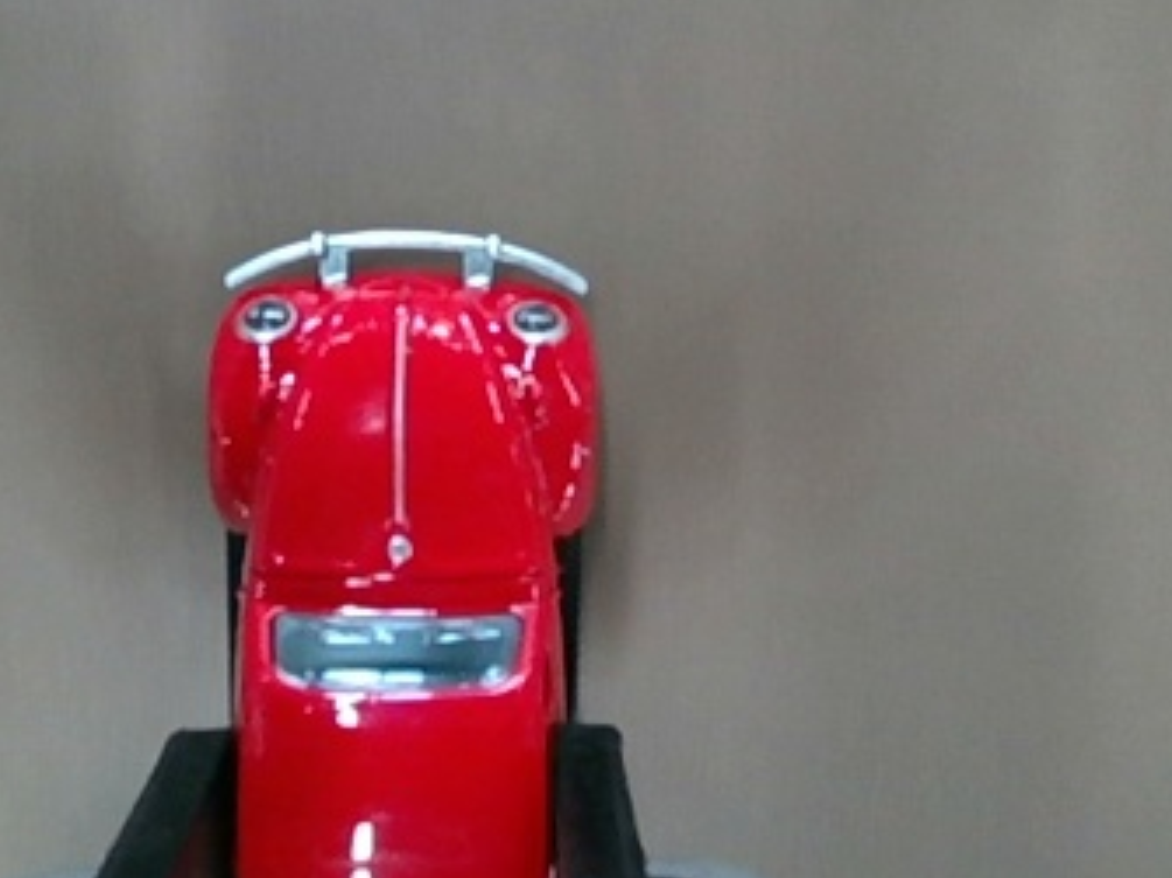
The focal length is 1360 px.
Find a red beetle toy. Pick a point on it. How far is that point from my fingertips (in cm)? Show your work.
Where the fingertips would meet: pixel (394, 804), depth ≈ 16.4 cm
Red beetle toy: pixel (404, 407), depth ≈ 14.2 cm
Ahead = object depth - fingertip depth = 14.2 - 16.4 = -2.2 cm
Right of the fingertips ≈ 0.2 cm
Down from the fingertips ≈ -5.0 cm
Distance = √(ahead² + right² + down²) = √((-2.2)² + 0.2² + (-5.0)²) = 5.5 cm
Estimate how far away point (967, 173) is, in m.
0.175
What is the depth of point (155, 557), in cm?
17.7
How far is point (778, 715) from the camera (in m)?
0.184
